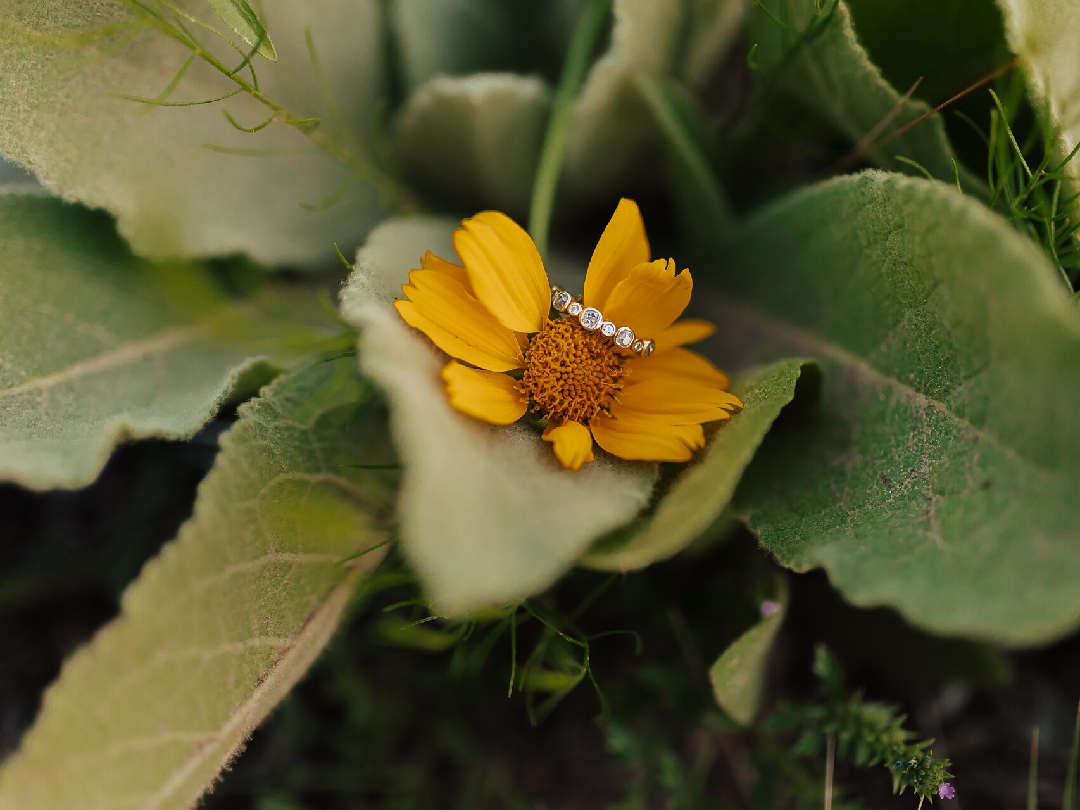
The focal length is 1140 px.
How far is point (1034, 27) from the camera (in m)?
0.192
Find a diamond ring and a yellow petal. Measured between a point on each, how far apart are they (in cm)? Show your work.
Diamond ring: pixel (599, 323), depth ~ 19.6 cm
Yellow petal: pixel (458, 322), depth ~ 18.6 cm
Offset in the image plane ~ 2.3 cm
Depth offset = 19.6 - 18.6 = 1.0 cm
Straight-line distance = sqrt(offset in the image plane**2 + depth offset**2) = sqrt(2.3**2 + 1.0**2) = 2.5 cm
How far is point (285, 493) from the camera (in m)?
0.199
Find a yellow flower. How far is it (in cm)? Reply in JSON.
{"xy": [565, 349], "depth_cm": 19.6}
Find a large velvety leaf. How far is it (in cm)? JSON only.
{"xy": [947, 417], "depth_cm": 17.9}
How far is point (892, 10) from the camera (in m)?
0.219
